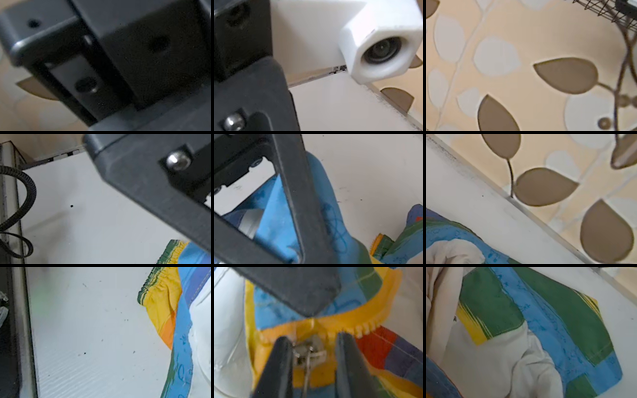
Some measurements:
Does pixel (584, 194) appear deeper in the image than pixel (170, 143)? Yes
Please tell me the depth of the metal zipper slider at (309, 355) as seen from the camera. 9.7 cm
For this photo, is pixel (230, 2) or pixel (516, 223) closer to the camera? Pixel (230, 2)
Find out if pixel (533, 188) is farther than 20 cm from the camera Yes
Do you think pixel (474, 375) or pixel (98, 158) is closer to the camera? Pixel (98, 158)
